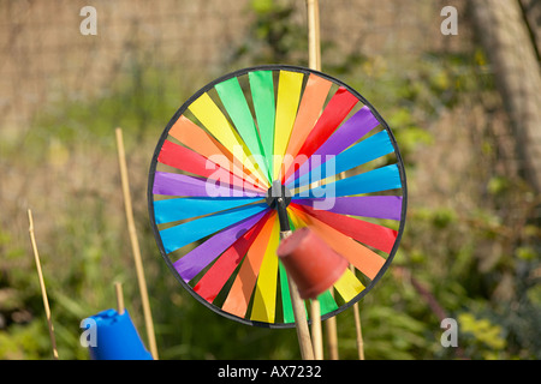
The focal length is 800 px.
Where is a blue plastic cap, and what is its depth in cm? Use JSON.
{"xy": [117, 337], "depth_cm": 86.2}
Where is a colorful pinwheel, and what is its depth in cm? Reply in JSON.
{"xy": [244, 173], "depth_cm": 89.1}
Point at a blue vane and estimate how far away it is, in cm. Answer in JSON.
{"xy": [357, 184], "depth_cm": 91.0}
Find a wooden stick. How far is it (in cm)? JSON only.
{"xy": [135, 246], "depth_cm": 106.0}
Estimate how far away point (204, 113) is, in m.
0.900
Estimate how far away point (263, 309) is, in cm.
92.2
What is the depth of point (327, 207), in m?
0.901
